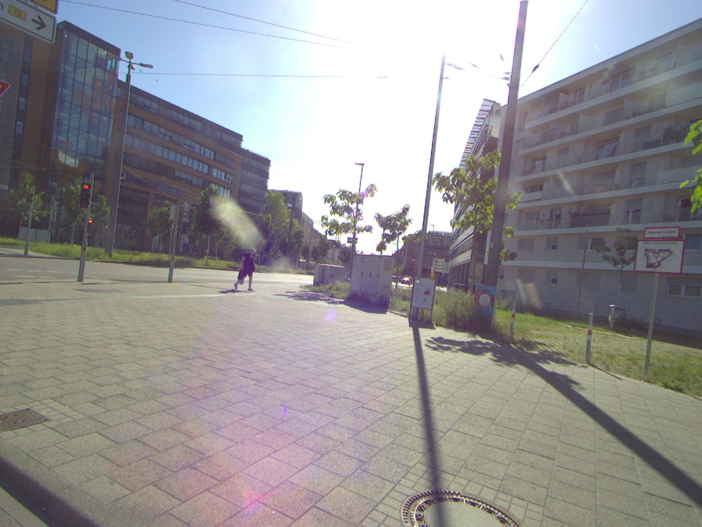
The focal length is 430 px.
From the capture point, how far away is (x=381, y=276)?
1666cm

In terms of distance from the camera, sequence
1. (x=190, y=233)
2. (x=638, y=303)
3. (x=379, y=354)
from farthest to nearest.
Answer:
(x=190, y=233) → (x=638, y=303) → (x=379, y=354)

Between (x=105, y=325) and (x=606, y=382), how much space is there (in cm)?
818

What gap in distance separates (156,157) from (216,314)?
75.9 meters

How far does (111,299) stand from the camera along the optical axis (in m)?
10.2

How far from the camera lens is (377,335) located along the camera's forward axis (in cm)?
922

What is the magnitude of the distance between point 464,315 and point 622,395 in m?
6.27

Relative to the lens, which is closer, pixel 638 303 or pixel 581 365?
pixel 581 365

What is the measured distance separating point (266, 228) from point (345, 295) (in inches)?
1158

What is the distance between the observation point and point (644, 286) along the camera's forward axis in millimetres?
34152

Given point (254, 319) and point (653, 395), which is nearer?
point (653, 395)

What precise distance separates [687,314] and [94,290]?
119 feet

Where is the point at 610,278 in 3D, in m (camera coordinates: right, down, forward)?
(21.44, 1.18, 36.78)

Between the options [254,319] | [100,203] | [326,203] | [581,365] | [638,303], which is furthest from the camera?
[100,203]

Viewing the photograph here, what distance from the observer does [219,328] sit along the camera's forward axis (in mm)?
7908

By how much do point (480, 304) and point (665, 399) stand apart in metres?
6.09

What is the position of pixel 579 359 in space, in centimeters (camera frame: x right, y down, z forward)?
(466, 189, 900)

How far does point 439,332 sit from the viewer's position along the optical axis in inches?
433

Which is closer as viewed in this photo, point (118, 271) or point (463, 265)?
point (118, 271)

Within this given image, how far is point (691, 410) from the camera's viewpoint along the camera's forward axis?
586 cm

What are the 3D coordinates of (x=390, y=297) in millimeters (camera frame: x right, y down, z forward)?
(1496, 1291, 16781)

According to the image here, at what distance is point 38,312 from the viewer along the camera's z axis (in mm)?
7471

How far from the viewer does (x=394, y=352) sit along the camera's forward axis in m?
7.48
